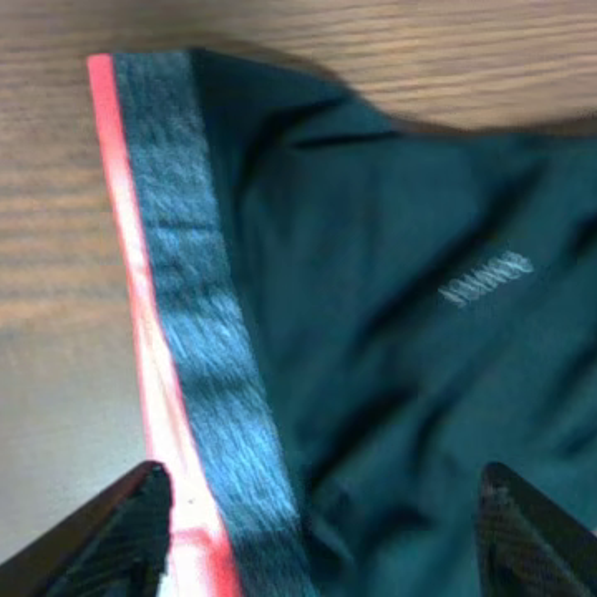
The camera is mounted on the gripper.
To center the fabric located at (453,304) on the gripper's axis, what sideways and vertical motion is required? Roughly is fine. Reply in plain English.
You'd move 75 mm right and 58 mm down.

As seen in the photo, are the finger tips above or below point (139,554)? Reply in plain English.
The finger tips appear above point (139,554) in the photo.

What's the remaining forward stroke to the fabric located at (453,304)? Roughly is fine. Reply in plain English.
About 189 mm, forward only.

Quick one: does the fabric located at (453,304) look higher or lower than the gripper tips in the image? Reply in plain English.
In the image, the fabric located at (453,304) appears higher than the gripper tips.

